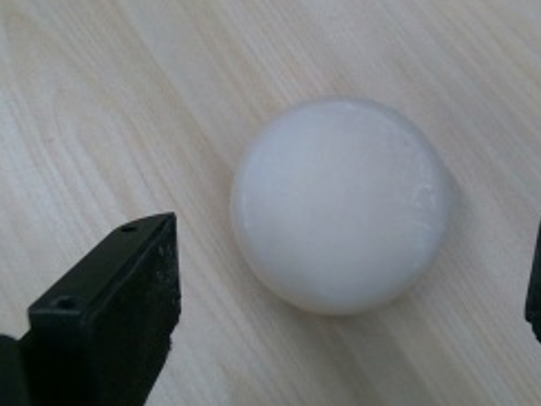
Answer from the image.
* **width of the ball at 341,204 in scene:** 64 mm
